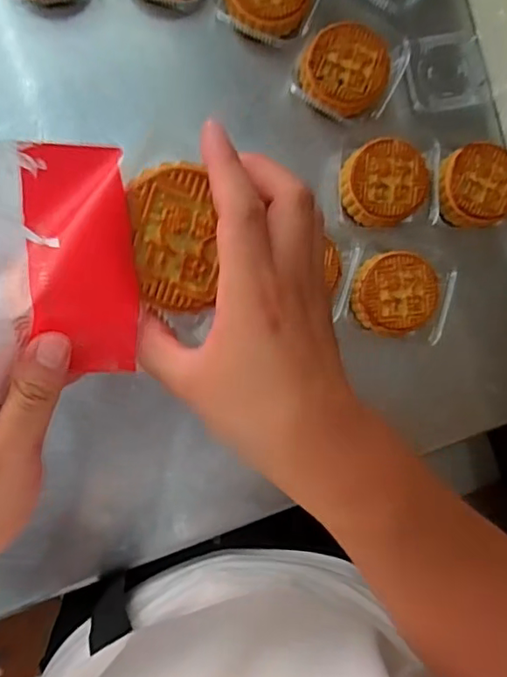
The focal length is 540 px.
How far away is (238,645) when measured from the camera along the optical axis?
0.307 m

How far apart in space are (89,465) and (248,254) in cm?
32.4

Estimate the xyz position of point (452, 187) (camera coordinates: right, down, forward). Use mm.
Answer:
(162, -123, 454)

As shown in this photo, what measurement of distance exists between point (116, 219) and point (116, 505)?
1.023 ft

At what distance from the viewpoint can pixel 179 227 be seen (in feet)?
0.799

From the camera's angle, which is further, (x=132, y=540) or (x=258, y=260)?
(x=132, y=540)

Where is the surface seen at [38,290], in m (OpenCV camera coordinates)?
(-0.087, -0.019, 0.215)

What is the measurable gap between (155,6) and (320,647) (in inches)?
18.73

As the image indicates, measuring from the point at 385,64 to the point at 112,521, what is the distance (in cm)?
44.4

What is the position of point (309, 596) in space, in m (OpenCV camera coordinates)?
(0.037, 0.169, 0.356)

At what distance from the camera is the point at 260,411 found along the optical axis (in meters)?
0.219

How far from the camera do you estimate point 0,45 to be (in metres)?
0.437

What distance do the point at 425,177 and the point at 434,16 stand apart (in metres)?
0.142

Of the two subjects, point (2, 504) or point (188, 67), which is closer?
point (2, 504)

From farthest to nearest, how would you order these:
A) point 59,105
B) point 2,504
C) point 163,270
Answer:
point 59,105 → point 163,270 → point 2,504

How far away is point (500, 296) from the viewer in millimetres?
493

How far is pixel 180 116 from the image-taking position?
45.1 cm

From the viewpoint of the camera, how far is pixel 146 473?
45.6 cm

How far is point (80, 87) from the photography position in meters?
0.442

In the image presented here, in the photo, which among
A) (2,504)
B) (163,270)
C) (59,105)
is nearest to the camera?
(2,504)

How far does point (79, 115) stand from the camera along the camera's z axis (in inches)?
17.53

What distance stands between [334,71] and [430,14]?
10.7 cm

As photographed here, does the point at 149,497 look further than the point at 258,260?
Yes
